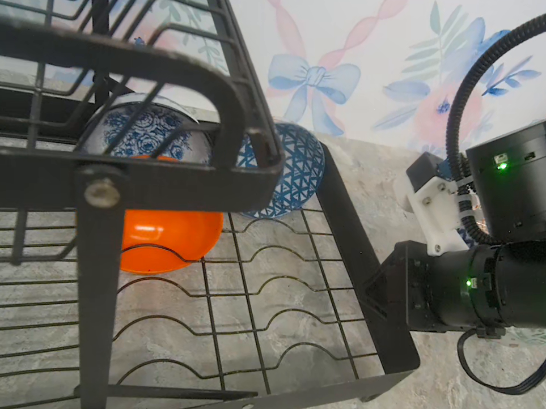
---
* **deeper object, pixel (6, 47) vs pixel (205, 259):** pixel (205, 259)
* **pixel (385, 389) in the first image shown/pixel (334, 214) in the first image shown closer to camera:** pixel (385, 389) in the first image shown
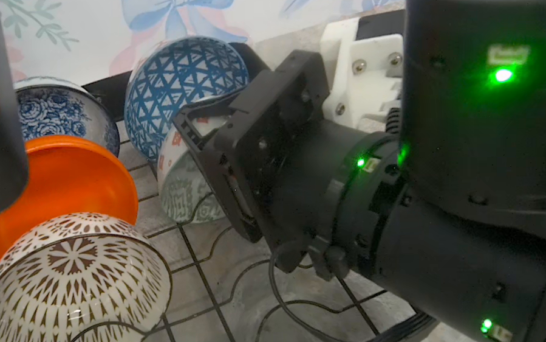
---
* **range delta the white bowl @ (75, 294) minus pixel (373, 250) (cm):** 9.1
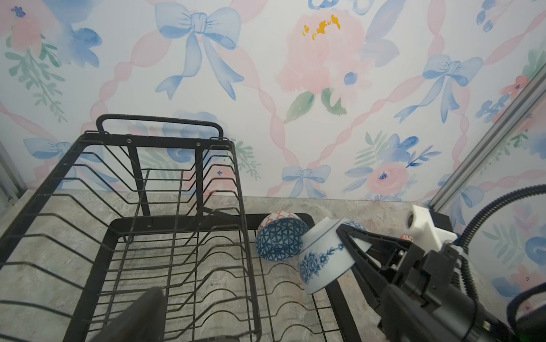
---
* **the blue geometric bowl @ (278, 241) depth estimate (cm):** 46.5
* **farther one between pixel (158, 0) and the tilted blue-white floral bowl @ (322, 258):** pixel (158, 0)
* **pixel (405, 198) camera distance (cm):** 76.7
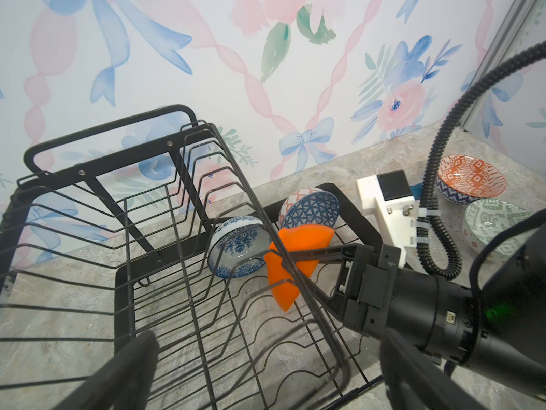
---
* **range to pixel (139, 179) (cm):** 45.5
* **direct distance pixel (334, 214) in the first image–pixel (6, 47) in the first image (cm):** 38.9
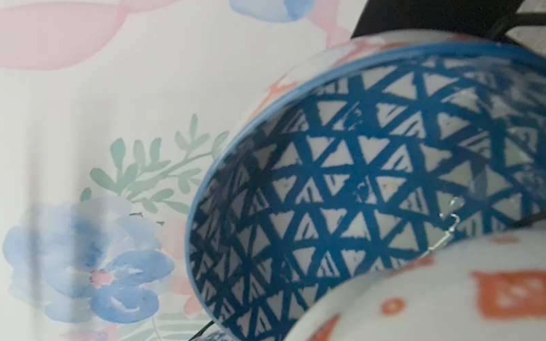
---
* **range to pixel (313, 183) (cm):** 17.4
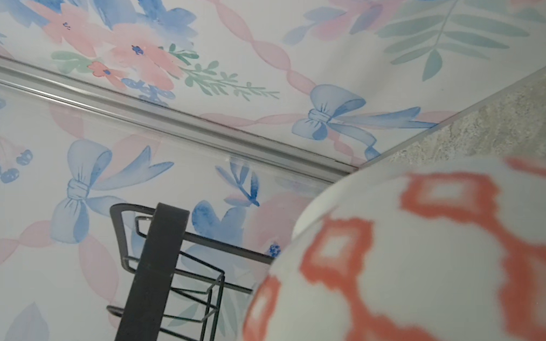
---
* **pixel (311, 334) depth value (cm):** 6.2
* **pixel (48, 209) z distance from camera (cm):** 47.9
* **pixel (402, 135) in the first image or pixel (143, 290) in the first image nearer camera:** pixel (143, 290) in the first image
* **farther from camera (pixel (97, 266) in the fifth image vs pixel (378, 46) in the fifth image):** pixel (97, 266) in the fifth image
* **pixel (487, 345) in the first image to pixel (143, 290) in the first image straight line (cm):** 41.3
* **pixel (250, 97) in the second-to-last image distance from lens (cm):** 29.8
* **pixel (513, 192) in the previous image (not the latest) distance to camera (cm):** 15.6
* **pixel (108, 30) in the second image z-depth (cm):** 44.5
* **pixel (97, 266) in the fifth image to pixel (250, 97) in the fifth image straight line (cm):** 18.9
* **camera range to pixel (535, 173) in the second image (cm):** 11.9
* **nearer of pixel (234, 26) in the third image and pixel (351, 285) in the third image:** pixel (234, 26) in the third image
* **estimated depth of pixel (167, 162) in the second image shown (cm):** 31.2
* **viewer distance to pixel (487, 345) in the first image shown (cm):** 44.8
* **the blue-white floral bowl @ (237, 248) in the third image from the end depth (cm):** 41.8
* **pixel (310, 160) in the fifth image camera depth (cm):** 16.9
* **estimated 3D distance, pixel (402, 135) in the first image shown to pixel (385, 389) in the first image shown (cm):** 47.5
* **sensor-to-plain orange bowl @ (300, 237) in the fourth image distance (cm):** 27.6
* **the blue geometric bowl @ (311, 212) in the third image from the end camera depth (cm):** 40.5
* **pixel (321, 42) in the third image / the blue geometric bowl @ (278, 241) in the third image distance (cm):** 38.5
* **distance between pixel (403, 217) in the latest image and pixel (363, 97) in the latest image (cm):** 36.4
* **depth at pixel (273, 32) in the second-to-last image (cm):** 27.4
